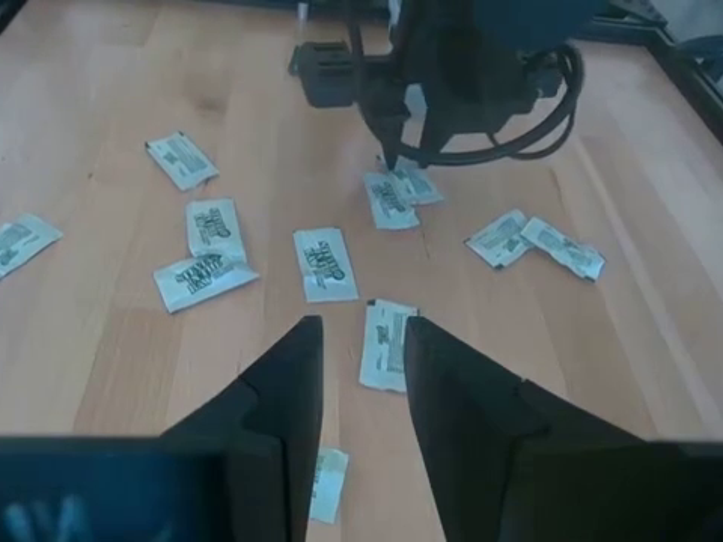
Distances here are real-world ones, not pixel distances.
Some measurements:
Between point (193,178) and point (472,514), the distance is 34.4 cm.
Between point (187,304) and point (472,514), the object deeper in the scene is point (187,304).
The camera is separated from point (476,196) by 40.5 cm.
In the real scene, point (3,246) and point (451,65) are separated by 30.7 cm, point to point.
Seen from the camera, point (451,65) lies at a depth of 29.7 cm.
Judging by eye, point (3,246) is 30.2 cm from the camera.
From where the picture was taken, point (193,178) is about 36.7 cm away.
